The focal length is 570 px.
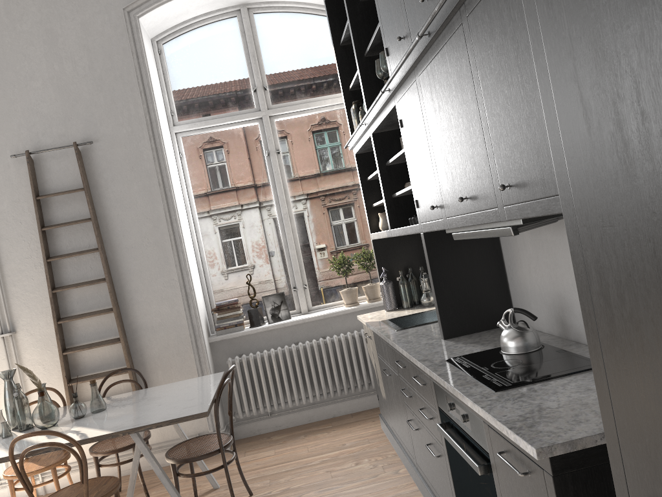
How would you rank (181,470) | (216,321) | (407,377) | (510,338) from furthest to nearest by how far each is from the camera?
(216,321) > (181,470) > (407,377) > (510,338)

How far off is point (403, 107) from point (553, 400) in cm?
168

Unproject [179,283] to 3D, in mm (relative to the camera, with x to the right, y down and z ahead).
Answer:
(-1273, 249, 4812)

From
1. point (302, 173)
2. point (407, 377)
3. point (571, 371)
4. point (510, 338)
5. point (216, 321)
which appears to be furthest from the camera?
point (302, 173)

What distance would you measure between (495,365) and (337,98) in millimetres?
3718

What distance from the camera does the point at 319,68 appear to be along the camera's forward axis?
5.48m

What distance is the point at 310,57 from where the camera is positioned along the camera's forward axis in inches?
215

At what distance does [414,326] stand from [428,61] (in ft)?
5.72

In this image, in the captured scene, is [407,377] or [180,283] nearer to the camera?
[407,377]

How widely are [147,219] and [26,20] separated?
1.90m

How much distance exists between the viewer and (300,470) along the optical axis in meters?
4.14

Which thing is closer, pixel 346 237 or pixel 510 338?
pixel 510 338

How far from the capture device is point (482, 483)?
2.14 meters

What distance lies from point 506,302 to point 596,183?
2139 mm

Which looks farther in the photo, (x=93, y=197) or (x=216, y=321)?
(x=216, y=321)

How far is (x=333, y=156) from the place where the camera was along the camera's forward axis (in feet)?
18.0

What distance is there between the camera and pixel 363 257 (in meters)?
5.38

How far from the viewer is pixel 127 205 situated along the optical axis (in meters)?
4.81

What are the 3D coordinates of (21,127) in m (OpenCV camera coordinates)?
(-2.56, -1.04, 4.73)

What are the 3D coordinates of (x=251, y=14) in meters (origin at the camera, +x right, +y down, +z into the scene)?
(-0.75, -2.25, 5.40)

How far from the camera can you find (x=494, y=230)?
2.12 metres

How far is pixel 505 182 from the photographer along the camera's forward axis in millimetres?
1888

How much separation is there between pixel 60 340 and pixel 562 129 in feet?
14.9
